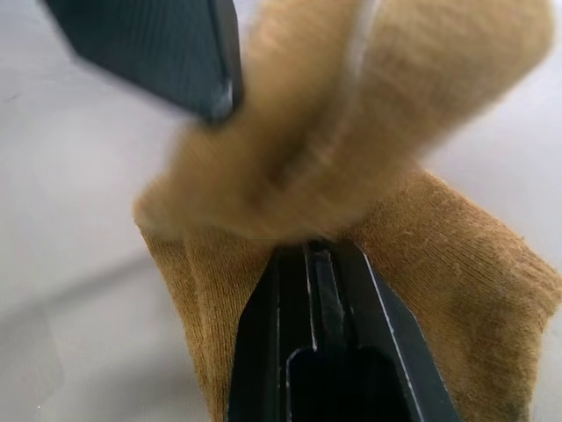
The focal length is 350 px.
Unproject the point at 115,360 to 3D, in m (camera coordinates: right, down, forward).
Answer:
(-0.041, 0.039, 0.089)

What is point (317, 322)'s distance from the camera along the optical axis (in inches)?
2.39

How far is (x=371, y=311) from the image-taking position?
6.2 cm

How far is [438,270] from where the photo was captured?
0.276ft

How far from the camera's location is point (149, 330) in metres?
0.092

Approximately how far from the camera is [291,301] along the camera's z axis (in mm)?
65

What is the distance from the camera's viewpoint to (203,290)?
0.296 feet

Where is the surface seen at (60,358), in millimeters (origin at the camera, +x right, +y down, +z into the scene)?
(-56, 38, 89)

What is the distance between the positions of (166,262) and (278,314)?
0.151 ft

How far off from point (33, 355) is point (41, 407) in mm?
13

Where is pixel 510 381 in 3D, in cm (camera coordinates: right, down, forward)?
(4.9, 3.5, 7.1)

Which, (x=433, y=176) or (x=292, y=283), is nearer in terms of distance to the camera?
(x=292, y=283)

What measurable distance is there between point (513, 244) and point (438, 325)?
29 mm

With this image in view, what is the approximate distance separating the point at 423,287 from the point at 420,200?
0.080 feet

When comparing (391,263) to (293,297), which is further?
(391,263)

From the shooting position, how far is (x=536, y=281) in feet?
0.262

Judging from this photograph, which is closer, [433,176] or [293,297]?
[293,297]

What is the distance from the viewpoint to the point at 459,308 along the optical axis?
0.262 feet

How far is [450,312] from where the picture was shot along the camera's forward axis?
80 mm

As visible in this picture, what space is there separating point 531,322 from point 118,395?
9.8 cm

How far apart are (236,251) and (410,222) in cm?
4.7
